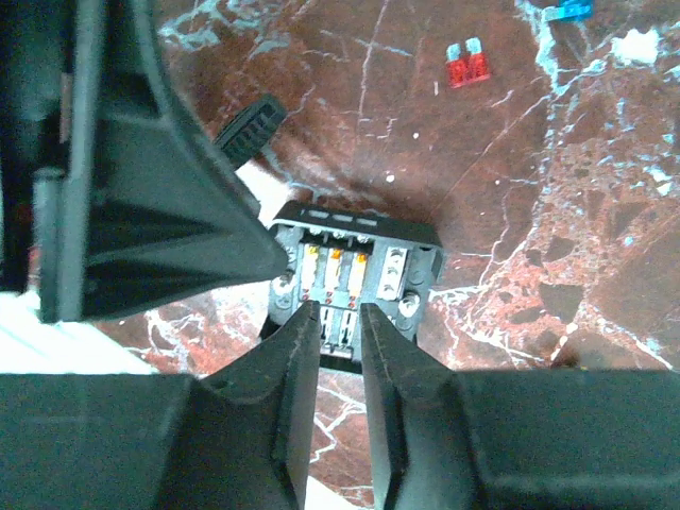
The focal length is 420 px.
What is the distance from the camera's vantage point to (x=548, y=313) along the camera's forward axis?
0.792 feet

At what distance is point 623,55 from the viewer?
18.5 cm

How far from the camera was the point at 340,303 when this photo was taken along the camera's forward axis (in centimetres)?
22.2

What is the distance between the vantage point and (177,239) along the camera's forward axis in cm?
13.1

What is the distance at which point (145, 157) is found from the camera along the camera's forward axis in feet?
0.368

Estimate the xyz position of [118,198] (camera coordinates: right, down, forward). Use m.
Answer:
(-0.063, -0.017, 0.116)

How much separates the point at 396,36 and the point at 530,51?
6.1cm

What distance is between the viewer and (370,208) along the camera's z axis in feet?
0.739

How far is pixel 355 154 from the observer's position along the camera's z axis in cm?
21.4

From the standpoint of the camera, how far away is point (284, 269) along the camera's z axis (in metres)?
0.171

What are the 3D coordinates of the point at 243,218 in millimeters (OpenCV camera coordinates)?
(-34, -14, 143)

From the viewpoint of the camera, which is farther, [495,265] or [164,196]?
[495,265]

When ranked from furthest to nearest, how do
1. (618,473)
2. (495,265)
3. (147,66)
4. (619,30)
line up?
(495,265) > (619,30) > (147,66) > (618,473)

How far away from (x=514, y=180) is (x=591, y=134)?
0.040m

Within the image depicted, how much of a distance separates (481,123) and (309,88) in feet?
0.281

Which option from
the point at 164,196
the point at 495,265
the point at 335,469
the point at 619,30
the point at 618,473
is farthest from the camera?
the point at 335,469

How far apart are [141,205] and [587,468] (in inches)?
4.84

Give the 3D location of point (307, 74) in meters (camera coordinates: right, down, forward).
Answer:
(-0.017, -0.089, 0.201)

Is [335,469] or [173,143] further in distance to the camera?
[335,469]

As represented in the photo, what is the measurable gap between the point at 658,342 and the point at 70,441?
0.296 meters

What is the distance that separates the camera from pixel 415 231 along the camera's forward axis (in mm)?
208

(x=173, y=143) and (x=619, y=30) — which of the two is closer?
(x=173, y=143)

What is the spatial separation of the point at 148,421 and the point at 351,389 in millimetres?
257
